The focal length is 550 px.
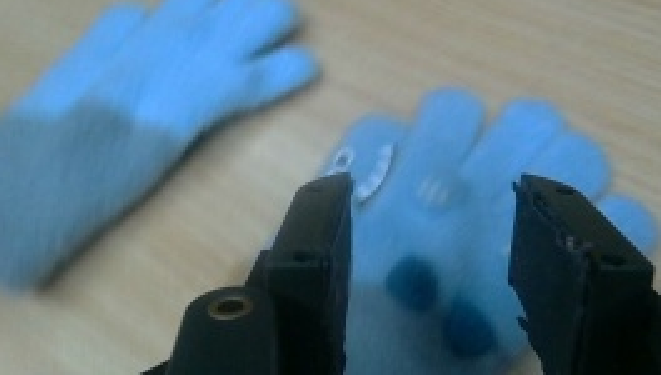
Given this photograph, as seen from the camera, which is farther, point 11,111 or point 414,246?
point 11,111

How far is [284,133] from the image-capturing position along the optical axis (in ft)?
0.591

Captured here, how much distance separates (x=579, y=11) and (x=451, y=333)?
0.417 feet

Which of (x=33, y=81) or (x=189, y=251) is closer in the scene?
(x=189, y=251)

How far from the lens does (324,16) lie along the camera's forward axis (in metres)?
0.206

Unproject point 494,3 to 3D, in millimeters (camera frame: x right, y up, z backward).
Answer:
(60, 68, -196)

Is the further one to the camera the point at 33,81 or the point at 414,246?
the point at 33,81

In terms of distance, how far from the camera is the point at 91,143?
169 mm

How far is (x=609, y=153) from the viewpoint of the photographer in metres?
0.157

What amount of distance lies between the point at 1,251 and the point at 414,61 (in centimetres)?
13.6

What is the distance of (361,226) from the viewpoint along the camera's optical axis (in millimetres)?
158

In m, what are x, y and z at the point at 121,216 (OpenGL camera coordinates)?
(-0.064, -0.009, -0.173)

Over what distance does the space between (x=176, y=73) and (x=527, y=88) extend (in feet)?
0.373

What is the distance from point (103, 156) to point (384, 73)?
0.092 m

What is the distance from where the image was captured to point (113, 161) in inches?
6.51

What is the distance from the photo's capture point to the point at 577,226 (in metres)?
0.079

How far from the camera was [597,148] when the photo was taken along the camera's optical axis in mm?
159

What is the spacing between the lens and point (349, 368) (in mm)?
138

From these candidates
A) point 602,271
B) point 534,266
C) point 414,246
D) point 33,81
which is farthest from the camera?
point 33,81

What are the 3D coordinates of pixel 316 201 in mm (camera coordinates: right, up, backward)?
(-2, -2, -94)

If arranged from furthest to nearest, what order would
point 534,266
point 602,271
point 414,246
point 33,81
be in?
point 33,81
point 414,246
point 534,266
point 602,271

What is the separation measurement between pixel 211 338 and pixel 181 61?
0.136 meters

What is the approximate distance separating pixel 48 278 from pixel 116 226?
0.92 inches
